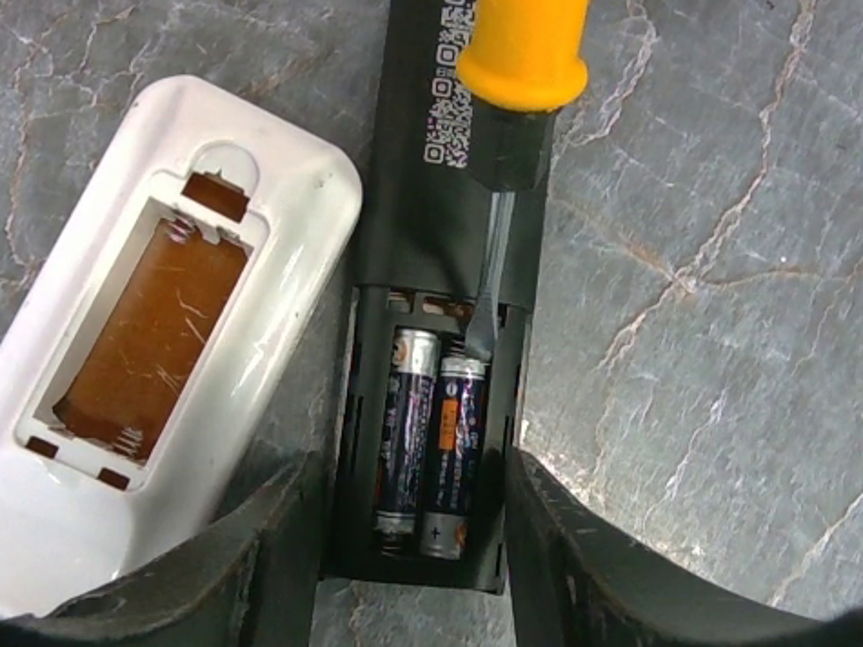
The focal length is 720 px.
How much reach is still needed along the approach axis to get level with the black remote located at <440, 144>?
Something like 0.052 metres.
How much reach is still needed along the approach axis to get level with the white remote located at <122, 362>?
Something like 0.011 metres.
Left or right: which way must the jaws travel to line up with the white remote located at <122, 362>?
Hmm, left.
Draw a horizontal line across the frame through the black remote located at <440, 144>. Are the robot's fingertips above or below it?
In the frame, the robot's fingertips are below the black remote located at <440, 144>.
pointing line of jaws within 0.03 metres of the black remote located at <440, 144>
no
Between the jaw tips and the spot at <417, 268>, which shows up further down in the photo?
In the photo, the jaw tips appear further down.
